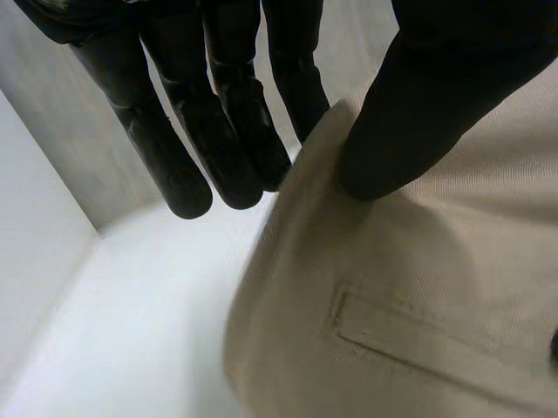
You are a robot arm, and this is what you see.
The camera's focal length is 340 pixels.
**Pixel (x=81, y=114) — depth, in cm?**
approximately 55.0 cm

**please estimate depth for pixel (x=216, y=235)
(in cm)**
approximately 43.2 cm

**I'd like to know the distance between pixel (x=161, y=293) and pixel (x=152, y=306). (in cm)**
approximately 1.8 cm

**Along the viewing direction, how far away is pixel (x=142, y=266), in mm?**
approximately 426 mm

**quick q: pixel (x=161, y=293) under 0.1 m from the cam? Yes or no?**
no

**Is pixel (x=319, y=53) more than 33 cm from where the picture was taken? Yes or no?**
yes

